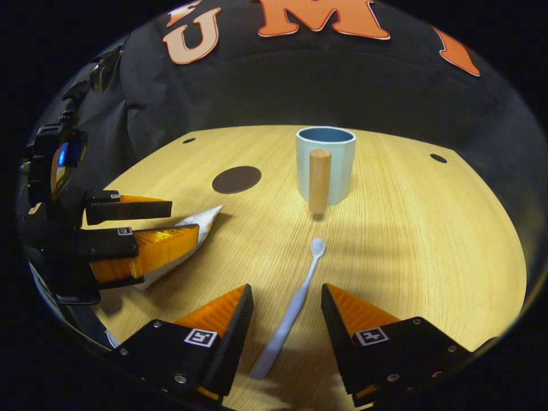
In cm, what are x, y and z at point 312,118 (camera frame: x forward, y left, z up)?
(53.6, -12.4, 32.9)

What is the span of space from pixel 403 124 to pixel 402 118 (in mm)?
23

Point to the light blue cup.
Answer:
(326, 164)

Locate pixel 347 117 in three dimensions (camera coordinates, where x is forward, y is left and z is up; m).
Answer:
(0.485, -0.228, 0.320)

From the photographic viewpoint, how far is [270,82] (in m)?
0.468

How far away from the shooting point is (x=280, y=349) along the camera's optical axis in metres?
0.116

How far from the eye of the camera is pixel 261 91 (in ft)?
1.628

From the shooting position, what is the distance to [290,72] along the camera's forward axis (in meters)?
0.421

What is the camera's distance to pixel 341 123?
51.4 centimetres

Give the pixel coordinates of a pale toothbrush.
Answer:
(288, 311)

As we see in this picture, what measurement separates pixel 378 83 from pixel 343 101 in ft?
0.444

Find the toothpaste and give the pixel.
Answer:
(207, 218)

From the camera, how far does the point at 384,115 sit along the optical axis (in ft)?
1.383

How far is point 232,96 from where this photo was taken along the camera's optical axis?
529 mm

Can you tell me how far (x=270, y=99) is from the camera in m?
0.517
